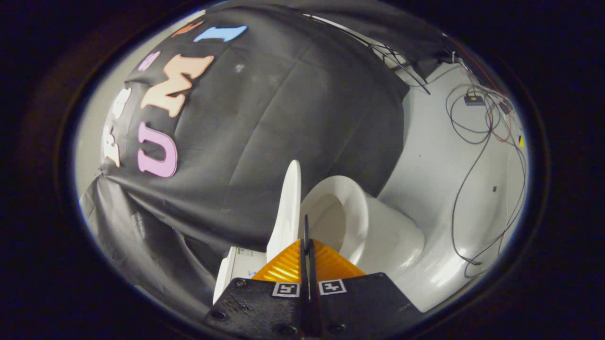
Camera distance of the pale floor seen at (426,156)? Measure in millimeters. 399 mm.
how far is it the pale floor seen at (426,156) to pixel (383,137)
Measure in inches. 8.3 in.
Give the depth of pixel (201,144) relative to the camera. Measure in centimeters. 48.7 cm.
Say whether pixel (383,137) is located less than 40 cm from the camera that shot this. No.
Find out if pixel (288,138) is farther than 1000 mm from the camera No.
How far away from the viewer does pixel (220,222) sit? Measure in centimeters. 59.0 cm.
